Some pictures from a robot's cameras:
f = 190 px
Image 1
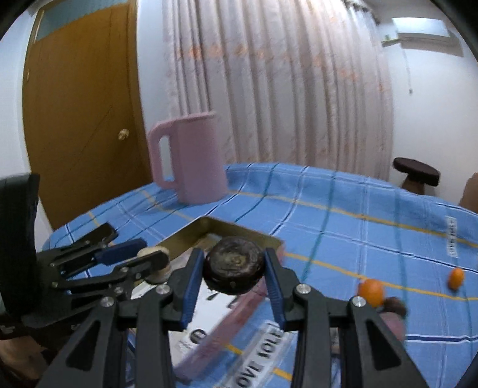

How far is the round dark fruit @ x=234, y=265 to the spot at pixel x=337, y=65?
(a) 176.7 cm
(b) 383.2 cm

(a)

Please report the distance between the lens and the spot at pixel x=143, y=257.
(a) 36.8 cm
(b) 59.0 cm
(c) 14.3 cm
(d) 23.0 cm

(c)

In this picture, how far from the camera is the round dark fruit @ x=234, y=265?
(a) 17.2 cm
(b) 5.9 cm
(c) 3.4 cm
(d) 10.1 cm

(d)

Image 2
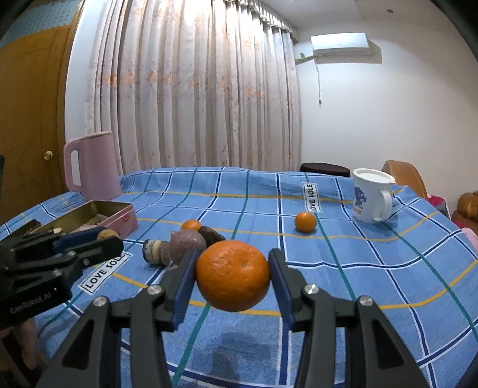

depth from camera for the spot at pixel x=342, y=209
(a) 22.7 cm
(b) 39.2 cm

(b)

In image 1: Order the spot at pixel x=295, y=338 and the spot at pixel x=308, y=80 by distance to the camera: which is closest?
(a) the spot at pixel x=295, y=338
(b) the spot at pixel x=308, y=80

(a)

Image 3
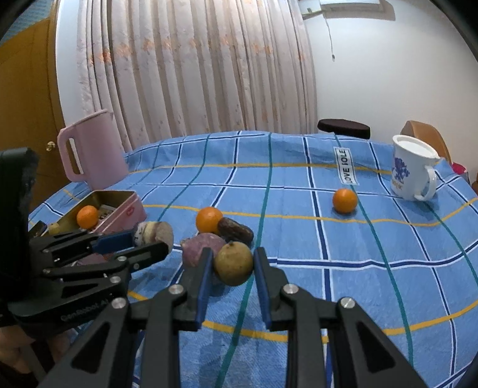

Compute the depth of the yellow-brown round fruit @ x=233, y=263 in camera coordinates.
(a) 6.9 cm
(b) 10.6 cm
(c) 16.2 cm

(b)

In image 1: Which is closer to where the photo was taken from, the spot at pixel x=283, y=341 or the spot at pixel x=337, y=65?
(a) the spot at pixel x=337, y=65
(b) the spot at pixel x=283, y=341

(b)

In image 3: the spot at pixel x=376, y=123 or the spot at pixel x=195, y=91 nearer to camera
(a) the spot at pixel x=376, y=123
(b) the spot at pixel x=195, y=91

(b)

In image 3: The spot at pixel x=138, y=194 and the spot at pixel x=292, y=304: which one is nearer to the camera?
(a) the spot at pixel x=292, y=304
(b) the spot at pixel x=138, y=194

(a)

